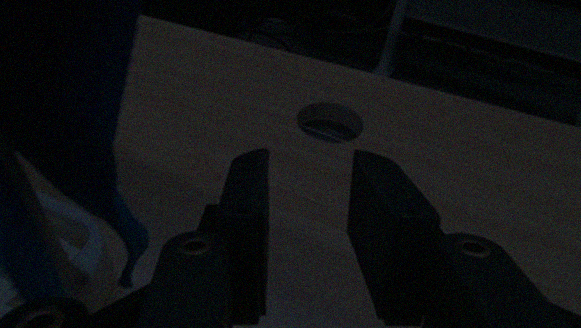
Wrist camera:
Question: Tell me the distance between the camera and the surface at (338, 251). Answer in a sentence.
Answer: Along the camera's viewing axis, the surface at (338, 251) is 21.7 centimeters out.

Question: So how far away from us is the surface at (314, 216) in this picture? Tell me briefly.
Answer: The surface at (314, 216) sits 23.3 centimeters from the camera.

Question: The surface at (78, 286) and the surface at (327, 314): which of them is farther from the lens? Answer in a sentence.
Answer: Of the surface at (78, 286) and the surface at (327, 314), the one sitting further away is the surface at (327, 314).

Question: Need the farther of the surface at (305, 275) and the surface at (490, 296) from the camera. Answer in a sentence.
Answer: In this photo, of the surface at (305, 275) and the surface at (490, 296), the more distant one is the surface at (305, 275).

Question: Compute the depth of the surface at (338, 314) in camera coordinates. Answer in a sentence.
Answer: From the viewpoint of this photo, the surface at (338, 314) is 19.0 centimeters away.

